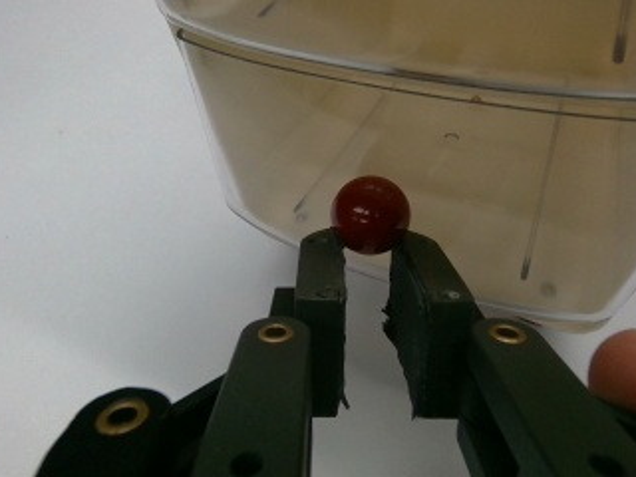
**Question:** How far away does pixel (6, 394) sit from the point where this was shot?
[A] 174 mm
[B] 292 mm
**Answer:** [A]

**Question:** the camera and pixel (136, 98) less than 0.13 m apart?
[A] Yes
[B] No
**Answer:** [B]

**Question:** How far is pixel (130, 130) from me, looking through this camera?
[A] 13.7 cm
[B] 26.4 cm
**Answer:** [B]

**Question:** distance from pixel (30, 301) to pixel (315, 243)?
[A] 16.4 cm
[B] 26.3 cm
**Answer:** [A]

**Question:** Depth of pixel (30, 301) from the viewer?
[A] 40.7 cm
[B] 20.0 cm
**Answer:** [B]

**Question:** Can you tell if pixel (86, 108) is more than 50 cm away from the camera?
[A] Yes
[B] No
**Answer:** [B]

